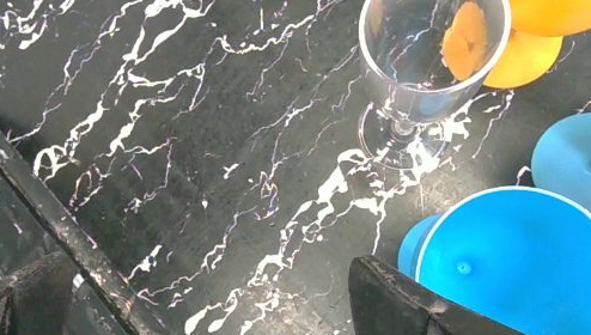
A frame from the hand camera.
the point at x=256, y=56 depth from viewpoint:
43.4 centimetres
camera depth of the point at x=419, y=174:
40.4 centimetres
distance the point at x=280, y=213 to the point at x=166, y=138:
11.8 centimetres
